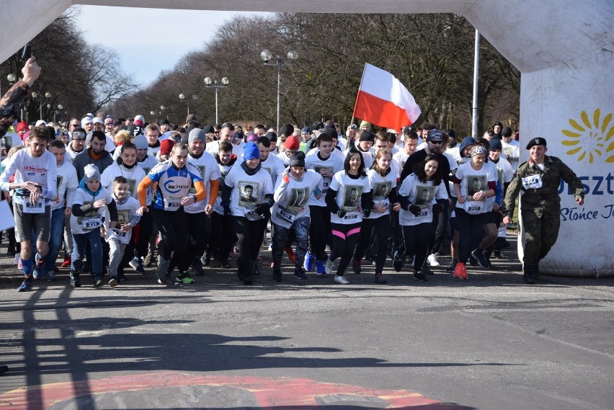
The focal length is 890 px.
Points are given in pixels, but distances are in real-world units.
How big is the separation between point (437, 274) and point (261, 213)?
2766 millimetres

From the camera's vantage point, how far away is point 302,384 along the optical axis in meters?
6.33

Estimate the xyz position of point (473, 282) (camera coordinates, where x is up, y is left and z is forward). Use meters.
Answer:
(-1.00, -2.17, 11.56)

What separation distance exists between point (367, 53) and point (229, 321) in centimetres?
2603

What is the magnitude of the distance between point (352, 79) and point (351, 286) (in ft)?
79.9

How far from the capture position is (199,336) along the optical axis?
794 centimetres

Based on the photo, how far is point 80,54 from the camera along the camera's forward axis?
2106 inches

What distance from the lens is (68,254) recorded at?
41.3ft

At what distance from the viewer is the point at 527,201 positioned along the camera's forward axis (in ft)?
37.3

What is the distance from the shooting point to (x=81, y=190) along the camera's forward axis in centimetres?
1075

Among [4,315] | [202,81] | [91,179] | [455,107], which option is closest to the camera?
[4,315]

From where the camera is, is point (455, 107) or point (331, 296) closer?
point (331, 296)

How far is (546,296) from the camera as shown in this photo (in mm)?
10258

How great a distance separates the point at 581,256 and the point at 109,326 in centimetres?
629

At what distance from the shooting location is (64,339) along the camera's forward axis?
7.82 meters

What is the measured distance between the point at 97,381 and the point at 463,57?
28.9 metres

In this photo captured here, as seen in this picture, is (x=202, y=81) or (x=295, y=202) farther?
(x=202, y=81)

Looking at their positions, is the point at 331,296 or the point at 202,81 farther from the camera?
the point at 202,81

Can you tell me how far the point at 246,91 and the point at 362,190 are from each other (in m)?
39.9

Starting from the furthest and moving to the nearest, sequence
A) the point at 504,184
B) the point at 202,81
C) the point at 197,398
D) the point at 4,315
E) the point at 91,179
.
the point at 202,81, the point at 504,184, the point at 91,179, the point at 4,315, the point at 197,398

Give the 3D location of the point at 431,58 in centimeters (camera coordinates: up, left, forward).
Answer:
(548, -466, 3325)

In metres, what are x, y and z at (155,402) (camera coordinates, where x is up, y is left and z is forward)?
(-1.29, 0.99, 5.82)

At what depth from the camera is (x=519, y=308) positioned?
9.44m
